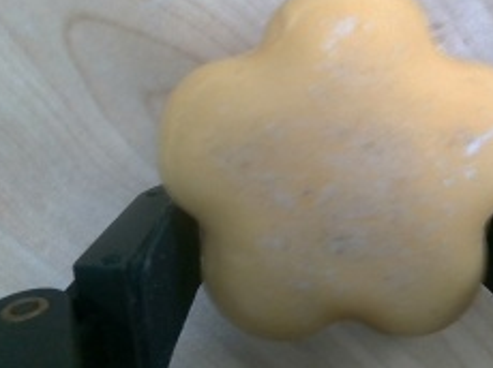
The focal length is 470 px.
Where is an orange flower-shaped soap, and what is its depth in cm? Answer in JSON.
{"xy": [346, 140], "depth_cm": 7.0}
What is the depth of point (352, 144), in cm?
7.0
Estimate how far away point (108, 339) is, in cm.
6.7
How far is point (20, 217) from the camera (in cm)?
10.5
